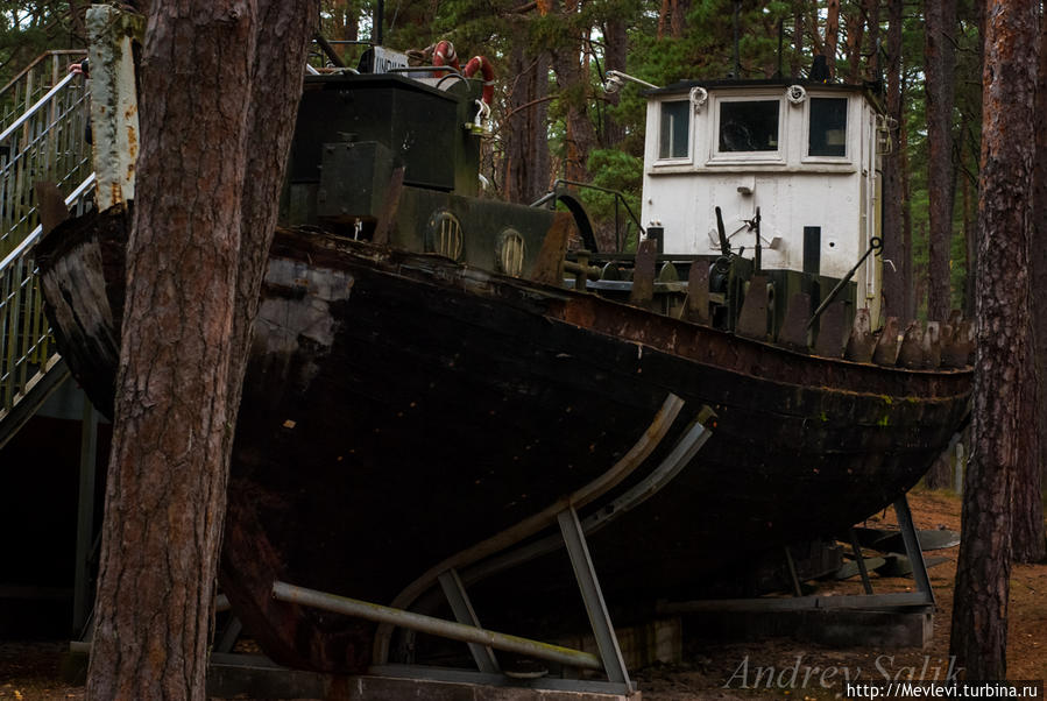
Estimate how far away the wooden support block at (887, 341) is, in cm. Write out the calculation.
Edge pixels: (892, 317), (882, 366)
Actual span ~ 35.5 cm
Span in the image = sqrt((892 - 882)**2 + (366 - 317)**2) = 50 px
Focal length ~ 2490 px
Distance = focal length * actual span / span in the image = 2490 * 35.5 / 50 = 1767.9 cm
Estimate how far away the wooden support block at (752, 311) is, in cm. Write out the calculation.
Edge pixels: (763, 276), (749, 337)
Actual span ~ 36.7 cm
Span in the image = sqrt((763 - 749)**2 + (337 - 276)**2) = 63 px
Distance = focal length * actual span / span in the image = 2490 * 36.7 / 63 = 1450.5 cm
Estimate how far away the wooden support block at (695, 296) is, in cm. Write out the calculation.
Edge pixels: (697, 259), (699, 324)
Actual span ~ 35.7 cm
Span in the image = sqrt((699 - 697)**2 + (324 - 259)**2) = 65 px
Distance = focal length * actual span / span in the image = 2490 * 35.7 / 65 = 1367.6 cm
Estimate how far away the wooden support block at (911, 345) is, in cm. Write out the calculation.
Edge pixels: (914, 322), (911, 369)
Actual span ~ 36.1 cm
Span in the image = sqrt((914 - 911)**2 + (369 - 322)**2) = 47 px
Distance = focal length * actual span / span in the image = 2490 * 36.1 / 47 = 1912.5 cm
